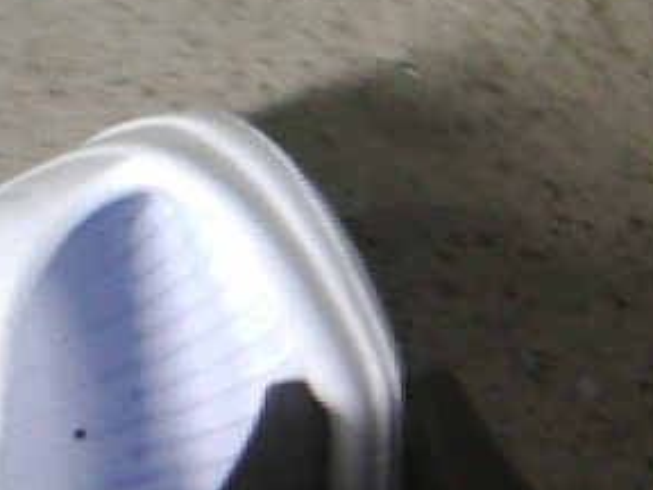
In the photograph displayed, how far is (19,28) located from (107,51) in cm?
3.0

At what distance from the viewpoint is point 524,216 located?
0.653ft

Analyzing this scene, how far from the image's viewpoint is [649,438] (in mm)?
184

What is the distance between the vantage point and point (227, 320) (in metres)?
0.156

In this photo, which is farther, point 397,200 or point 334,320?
point 397,200

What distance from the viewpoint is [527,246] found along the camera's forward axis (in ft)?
0.652

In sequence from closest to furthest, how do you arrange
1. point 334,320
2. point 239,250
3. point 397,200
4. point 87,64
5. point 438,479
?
point 438,479
point 334,320
point 239,250
point 397,200
point 87,64

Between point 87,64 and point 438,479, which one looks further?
point 87,64

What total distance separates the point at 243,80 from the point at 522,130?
6.5cm

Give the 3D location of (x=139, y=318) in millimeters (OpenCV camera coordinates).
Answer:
(-27, 11, 164)

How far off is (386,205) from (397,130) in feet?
0.048

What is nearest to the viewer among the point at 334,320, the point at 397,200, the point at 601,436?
the point at 334,320

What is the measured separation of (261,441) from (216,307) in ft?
0.188

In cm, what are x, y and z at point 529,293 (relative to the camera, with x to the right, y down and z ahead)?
(3.6, 0.9, 19.7)

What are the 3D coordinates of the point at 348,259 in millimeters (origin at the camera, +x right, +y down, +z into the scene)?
(3, 2, 131)

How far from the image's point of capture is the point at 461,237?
0.674 ft

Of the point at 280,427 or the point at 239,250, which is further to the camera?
the point at 239,250

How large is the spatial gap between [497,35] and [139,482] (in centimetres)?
10.3

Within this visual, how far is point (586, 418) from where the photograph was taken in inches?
7.48

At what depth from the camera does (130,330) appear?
0.164 meters

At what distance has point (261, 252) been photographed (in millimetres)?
132

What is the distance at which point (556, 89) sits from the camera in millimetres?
198
